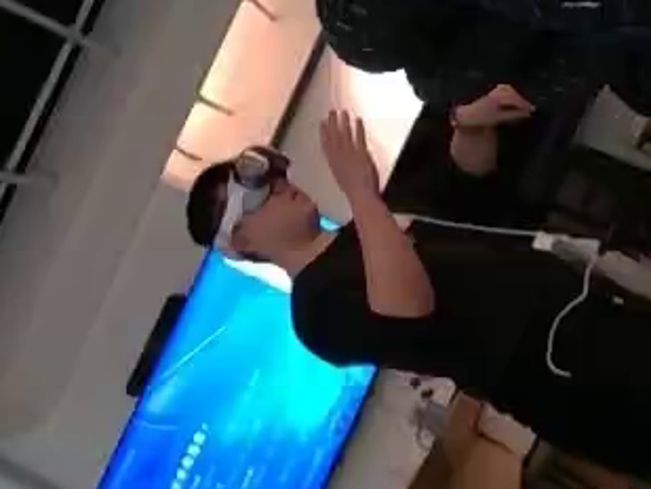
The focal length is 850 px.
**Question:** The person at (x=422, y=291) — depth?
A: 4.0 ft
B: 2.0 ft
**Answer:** A

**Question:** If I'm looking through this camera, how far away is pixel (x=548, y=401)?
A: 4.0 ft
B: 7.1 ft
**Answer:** A

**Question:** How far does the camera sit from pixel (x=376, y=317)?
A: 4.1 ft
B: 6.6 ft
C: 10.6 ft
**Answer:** A

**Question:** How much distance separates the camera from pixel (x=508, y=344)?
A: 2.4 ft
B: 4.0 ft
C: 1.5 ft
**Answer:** B

